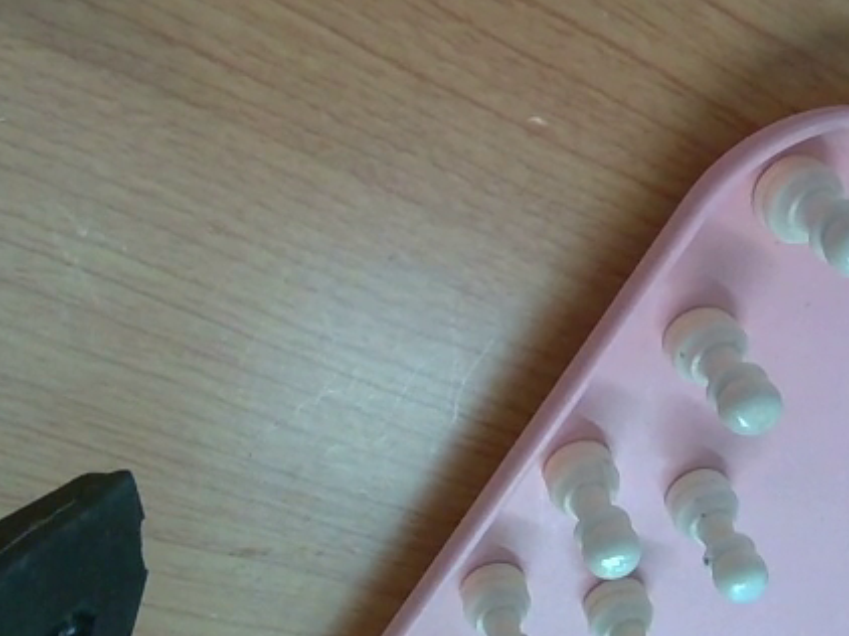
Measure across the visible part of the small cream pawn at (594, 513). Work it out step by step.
Actual size ≈ 2.8 cm
Endpoints: (569, 446), (618, 576)
Size in pixels = √((618 − 569)² + (576 − 446)²) = 139 px
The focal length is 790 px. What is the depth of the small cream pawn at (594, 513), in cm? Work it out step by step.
Distance = focal length × actual size / size in pixels = 790 × 2.8 / 139 = 15.9 cm
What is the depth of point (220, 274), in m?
0.144
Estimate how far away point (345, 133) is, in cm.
13.6
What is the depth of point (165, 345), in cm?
14.8
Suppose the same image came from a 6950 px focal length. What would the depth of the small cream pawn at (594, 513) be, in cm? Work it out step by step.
Distance = focal length × actual size / size in pixels = 6950 × 2.8 / 139 = 140.0 cm
